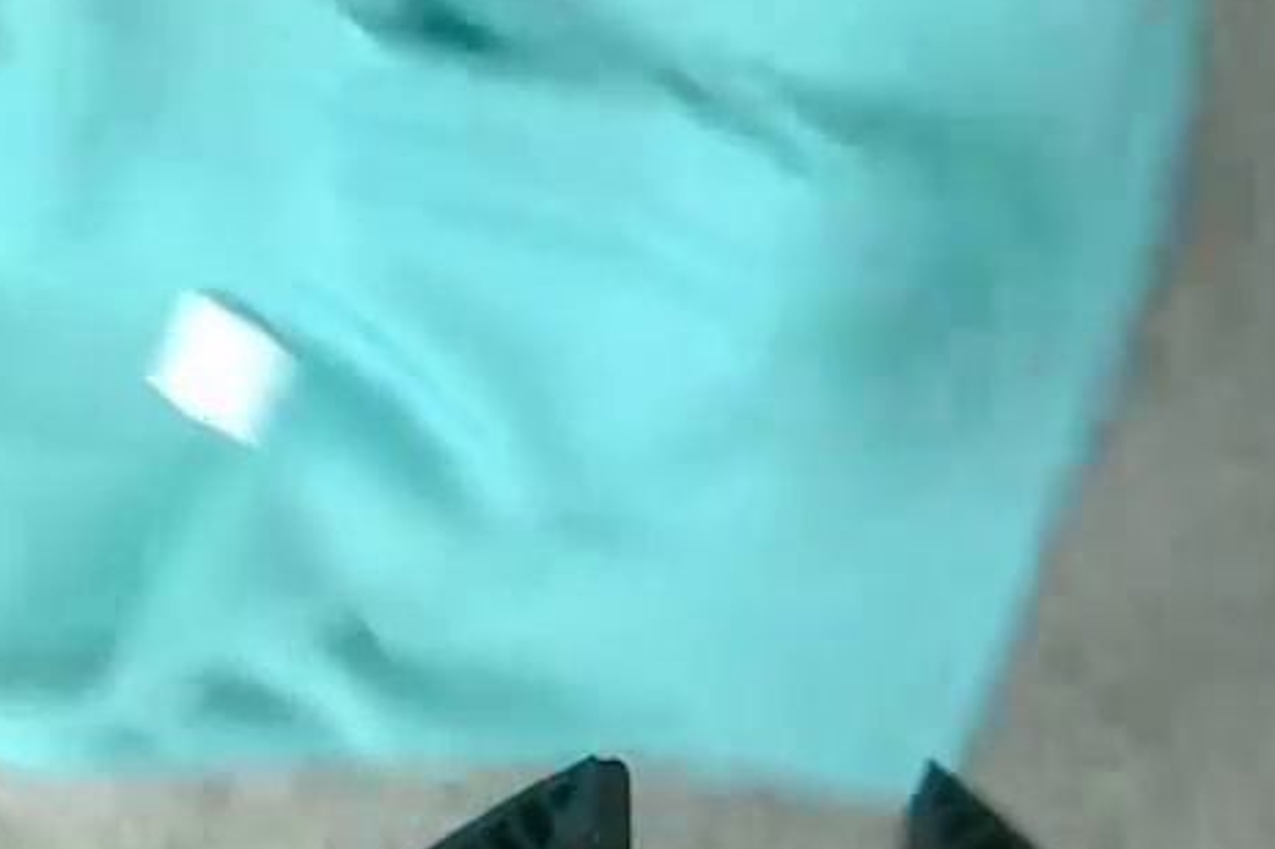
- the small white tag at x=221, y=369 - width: 1.8 centimeters.
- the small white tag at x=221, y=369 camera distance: 18.7 centimeters.
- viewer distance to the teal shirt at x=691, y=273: 17.3 centimeters.
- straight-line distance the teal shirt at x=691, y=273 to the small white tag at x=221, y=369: 7.3 centimeters.
